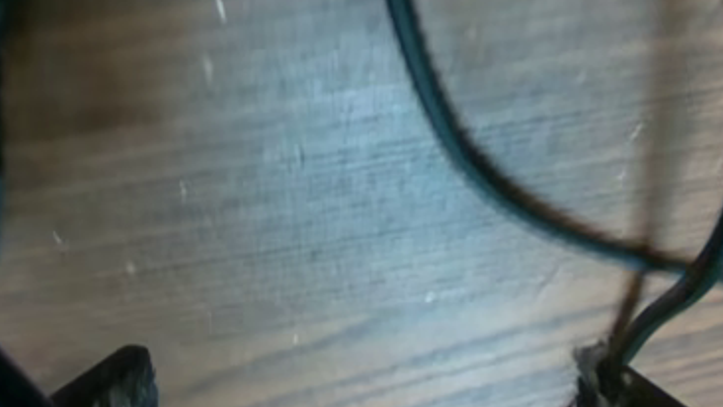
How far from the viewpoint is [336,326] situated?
0.151m

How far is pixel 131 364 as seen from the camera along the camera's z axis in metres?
0.092

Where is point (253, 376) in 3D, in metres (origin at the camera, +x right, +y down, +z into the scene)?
(-0.027, 0.042, 0.162)

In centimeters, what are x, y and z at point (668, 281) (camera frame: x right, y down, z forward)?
(7.1, 1.8, 14.8)

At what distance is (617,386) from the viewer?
3.34 inches

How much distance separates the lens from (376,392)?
17.1 centimetres

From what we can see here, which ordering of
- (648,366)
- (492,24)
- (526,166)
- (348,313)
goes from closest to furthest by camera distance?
1. (492,24)
2. (526,166)
3. (348,313)
4. (648,366)

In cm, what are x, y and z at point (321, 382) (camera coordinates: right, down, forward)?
(-1.0, 4.5, 16.6)

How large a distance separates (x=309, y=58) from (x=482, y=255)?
6.0 centimetres

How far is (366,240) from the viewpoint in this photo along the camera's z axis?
0.131 metres

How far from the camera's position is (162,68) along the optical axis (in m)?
0.101

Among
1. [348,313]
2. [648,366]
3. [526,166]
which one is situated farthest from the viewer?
[648,366]

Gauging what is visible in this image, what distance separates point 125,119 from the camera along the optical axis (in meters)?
0.108

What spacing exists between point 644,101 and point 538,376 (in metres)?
0.087

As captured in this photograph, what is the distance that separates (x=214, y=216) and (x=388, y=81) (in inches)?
1.73

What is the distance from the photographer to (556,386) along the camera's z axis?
17.5 centimetres

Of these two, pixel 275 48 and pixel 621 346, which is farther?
pixel 621 346

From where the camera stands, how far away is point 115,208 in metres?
0.121

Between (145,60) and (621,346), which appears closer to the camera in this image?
(145,60)

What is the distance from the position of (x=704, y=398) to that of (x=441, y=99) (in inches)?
5.34

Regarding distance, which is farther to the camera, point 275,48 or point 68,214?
point 68,214

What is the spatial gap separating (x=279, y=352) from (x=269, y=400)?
21mm

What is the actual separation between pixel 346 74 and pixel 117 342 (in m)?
0.087
